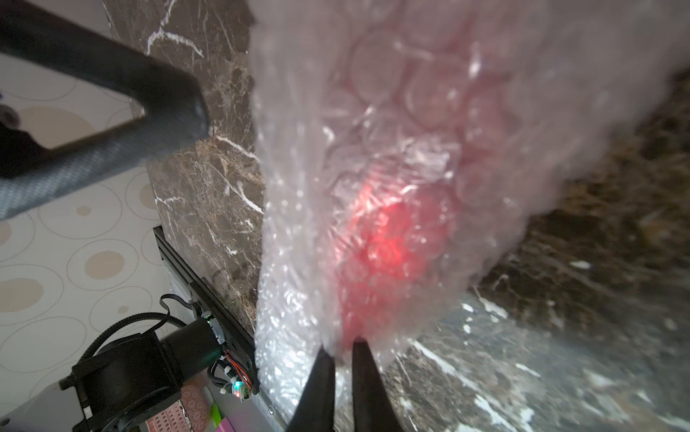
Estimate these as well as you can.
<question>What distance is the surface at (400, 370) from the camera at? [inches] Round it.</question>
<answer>6 inches.</answer>
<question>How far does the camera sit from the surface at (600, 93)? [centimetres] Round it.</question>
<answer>Roughly 7 centimetres from the viewpoint.</answer>
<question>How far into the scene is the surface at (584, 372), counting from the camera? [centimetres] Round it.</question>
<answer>9 centimetres, roughly.</answer>
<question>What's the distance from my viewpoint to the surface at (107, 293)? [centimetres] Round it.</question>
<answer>50 centimetres.</answer>
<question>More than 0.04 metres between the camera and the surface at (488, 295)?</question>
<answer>Yes</answer>
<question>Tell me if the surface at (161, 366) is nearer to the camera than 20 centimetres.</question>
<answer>No</answer>
